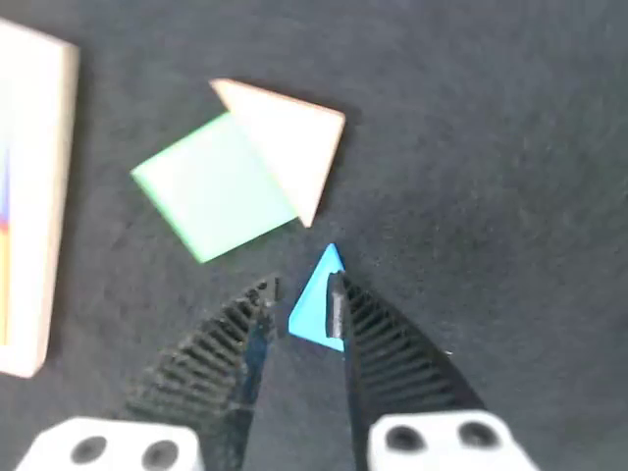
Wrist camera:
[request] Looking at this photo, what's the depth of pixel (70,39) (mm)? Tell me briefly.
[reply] It's roughly 123 millimeters from the lens.
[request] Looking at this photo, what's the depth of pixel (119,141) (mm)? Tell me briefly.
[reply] It's roughly 135 millimeters from the lens.
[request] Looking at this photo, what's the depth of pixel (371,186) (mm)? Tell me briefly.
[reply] It's roughly 140 millimeters from the lens.
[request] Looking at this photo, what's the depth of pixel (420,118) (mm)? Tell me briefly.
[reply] It's roughly 131 millimeters from the lens.
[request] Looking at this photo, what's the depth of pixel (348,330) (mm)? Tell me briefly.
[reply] It's roughly 107 millimeters from the lens.
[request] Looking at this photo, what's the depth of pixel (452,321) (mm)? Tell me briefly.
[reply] It's roughly 162 millimeters from the lens.
